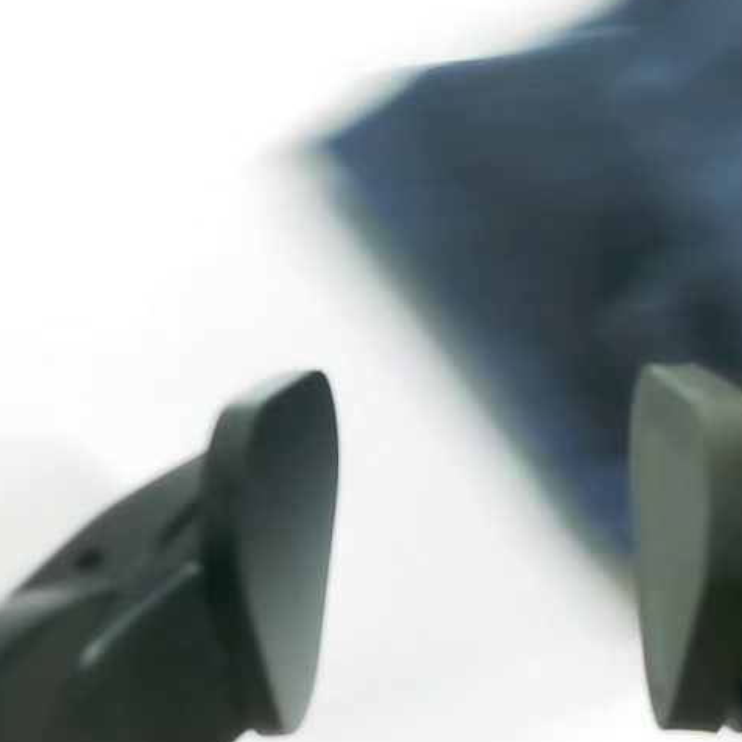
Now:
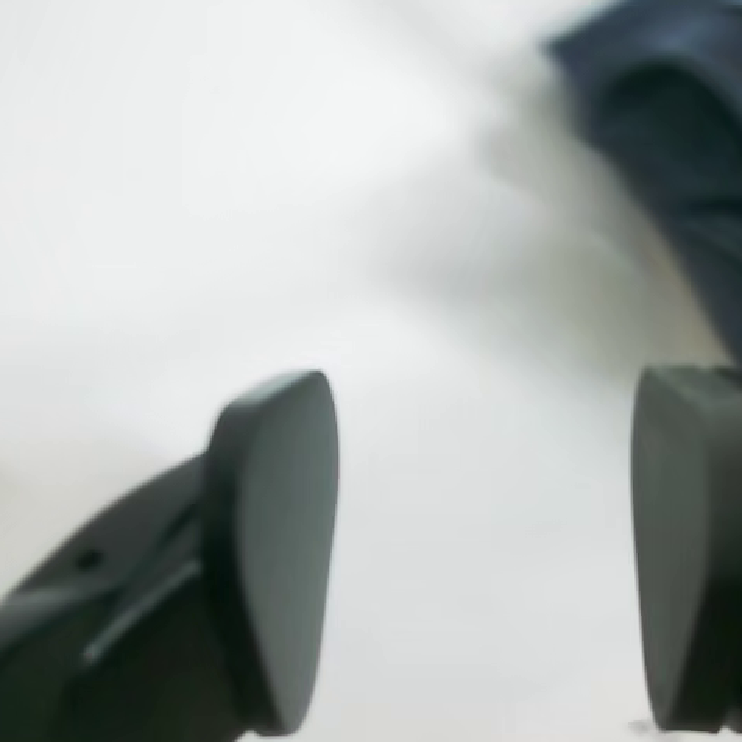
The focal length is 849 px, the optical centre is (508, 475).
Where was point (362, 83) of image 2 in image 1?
[85, 189]
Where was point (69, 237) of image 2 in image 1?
out of view
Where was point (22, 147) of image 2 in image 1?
out of view
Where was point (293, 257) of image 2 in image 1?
out of view
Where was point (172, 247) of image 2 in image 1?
out of view
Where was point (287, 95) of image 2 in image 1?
out of view
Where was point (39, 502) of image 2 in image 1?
out of view
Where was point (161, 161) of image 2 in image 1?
out of view
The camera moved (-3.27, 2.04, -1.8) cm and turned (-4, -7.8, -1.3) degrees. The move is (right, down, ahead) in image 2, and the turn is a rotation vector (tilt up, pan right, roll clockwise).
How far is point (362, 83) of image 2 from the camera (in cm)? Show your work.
Same point in image 1: (85, 189)
Lens distortion: small
Corrected for the turn = (85, 189) rotated by (4, 7.8, 1.3) degrees = (219, 131)
Shift in x = 219 - 362 = -143 px
Pixels from centre = 219 - 508 = -289 px
Depth = (focal length * move right - pixels from centre * move ahead) / shift = (849 * (-3.27) - (-289) * (-1.8)) / (-143) = (-2776.23 - 520.2) / (-143) = -3296.43 / (-143) = 23.1 cm
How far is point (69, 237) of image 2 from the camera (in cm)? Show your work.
Same point in image 1: out of view, so can't triangulate
Estimated depth ~ 20.7 cm
